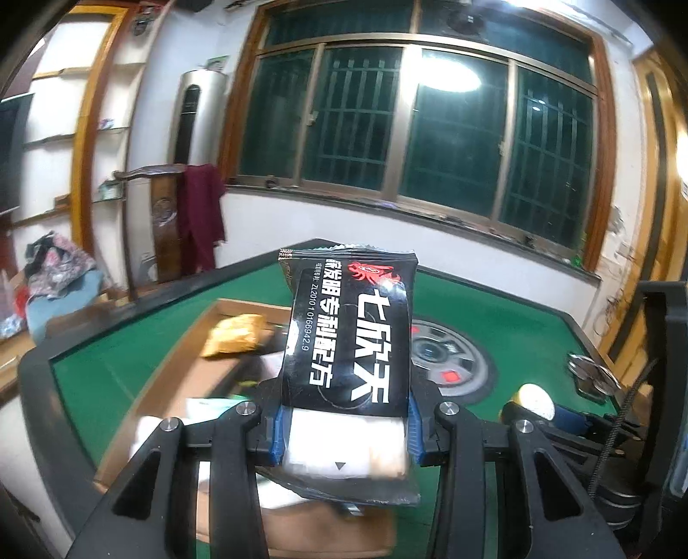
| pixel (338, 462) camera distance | 7.3cm |
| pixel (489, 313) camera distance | 53.5cm |
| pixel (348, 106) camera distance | 142.2cm |
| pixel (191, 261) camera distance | 102.4cm |
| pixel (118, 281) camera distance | 137.1cm |
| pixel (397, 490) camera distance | 6.9cm |
